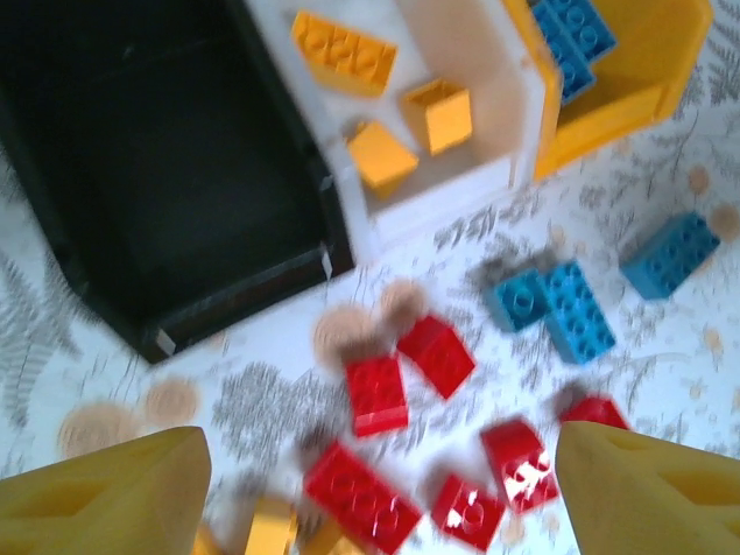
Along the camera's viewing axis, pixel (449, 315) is twenty-nine centimetres out.
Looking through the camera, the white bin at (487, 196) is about twenty-seven centimetres away.
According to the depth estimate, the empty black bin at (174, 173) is twenty-seven centimetres from the camera.
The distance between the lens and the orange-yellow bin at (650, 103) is twenty-nine centimetres.
